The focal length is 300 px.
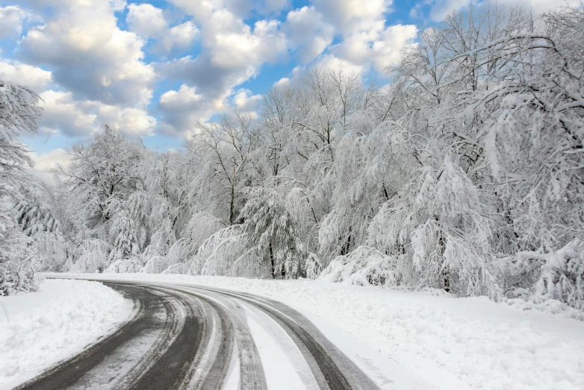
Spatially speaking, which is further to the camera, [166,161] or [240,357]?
[166,161]

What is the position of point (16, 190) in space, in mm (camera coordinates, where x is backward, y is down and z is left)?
(-9570, -153, 8678)

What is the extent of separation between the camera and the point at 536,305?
22.0 feet

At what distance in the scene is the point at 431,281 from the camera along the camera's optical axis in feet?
31.1

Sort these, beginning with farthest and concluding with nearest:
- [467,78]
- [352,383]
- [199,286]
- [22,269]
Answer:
[199,286] → [22,269] → [467,78] → [352,383]

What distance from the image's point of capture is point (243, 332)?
5621 mm

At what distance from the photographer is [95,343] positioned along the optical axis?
4.93 metres

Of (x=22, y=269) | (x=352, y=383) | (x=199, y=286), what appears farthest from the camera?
(x=199, y=286)

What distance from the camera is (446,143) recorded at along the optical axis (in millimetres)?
9984

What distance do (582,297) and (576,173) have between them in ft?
11.2

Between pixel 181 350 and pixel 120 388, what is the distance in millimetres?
1246

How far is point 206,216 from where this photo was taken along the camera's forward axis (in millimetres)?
20953

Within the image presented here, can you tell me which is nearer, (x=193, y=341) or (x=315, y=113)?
(x=193, y=341)

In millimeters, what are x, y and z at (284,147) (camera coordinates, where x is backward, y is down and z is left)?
(-18750, -2930, 484)

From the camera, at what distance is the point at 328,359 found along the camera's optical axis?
4.32 m

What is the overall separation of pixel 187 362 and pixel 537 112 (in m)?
6.88

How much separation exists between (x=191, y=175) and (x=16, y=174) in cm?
1533

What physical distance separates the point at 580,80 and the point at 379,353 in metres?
5.40

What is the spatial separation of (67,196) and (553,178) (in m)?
33.4

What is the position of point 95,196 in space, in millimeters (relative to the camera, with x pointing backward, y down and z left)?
(-26641, 164, 17207)

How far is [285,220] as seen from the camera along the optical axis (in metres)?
15.2

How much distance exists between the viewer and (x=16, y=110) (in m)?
9.16
